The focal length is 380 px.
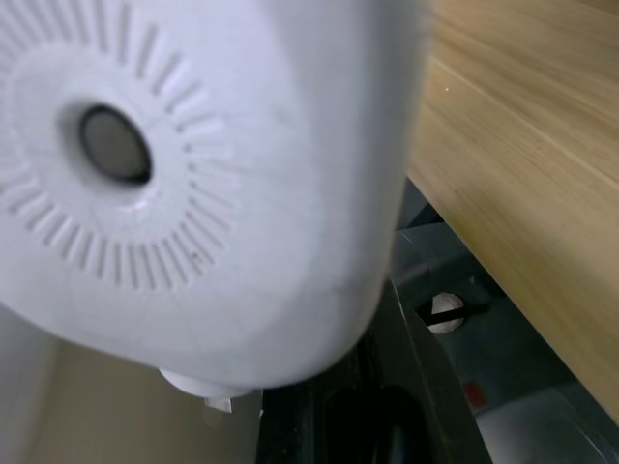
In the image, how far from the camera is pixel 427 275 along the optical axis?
49.3cm

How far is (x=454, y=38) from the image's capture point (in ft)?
1.168

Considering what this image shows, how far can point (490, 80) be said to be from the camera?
1.038ft

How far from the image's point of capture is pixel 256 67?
0.048 m

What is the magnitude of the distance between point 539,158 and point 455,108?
0.096m

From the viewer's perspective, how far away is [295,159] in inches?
1.98

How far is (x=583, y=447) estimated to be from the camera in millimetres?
316

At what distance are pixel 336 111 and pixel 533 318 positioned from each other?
0.276 metres

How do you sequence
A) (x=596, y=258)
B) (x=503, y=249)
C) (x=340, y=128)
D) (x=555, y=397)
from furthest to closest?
(x=555, y=397) → (x=503, y=249) → (x=596, y=258) → (x=340, y=128)

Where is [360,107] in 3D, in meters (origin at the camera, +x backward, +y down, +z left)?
(-0.049, -0.016, -0.007)

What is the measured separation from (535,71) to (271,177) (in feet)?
1.046

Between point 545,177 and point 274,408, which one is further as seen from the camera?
point 545,177

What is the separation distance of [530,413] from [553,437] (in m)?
0.025

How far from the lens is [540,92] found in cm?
28.1

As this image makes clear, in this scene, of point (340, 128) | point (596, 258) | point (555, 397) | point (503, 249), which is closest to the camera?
point (340, 128)

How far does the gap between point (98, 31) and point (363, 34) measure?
0.117 feet

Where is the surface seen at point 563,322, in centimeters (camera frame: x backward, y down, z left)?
(-24.8, 6.0, -17.0)

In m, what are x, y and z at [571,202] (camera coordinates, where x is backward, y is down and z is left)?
(-0.253, -0.020, -0.179)

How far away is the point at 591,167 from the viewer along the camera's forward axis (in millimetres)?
247

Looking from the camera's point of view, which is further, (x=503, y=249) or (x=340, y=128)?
(x=503, y=249)

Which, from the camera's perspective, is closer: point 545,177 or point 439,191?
point 545,177

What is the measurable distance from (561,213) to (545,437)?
205 mm

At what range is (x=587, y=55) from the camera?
0.260 m
